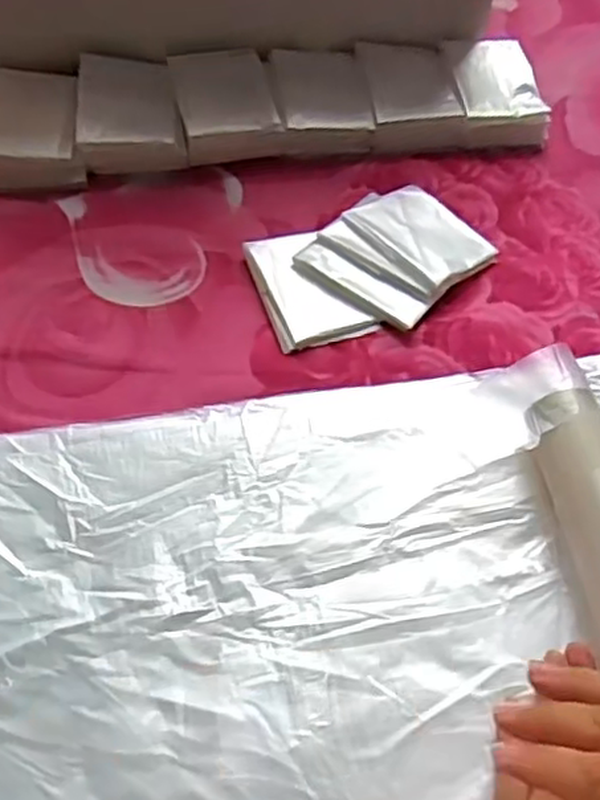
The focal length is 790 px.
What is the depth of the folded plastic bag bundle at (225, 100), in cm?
55.8
